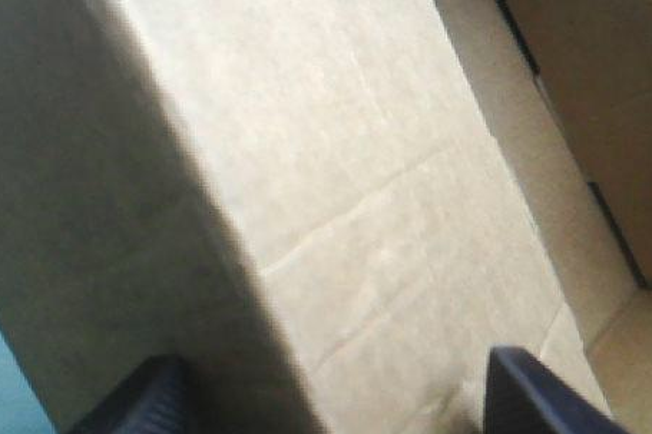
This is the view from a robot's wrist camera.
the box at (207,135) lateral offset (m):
0.02 left
